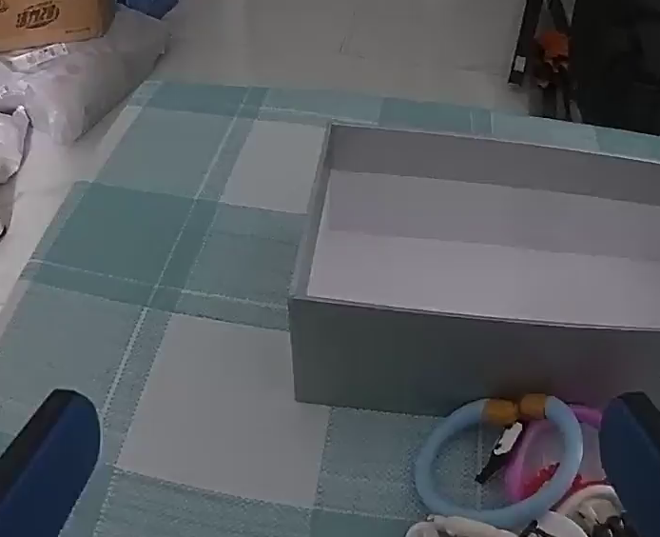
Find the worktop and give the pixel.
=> (177,488)
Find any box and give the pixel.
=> (524,241)
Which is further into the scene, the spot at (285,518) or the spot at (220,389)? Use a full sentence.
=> For the spot at (285,518) versus the spot at (220,389), the deeper object is the spot at (220,389).
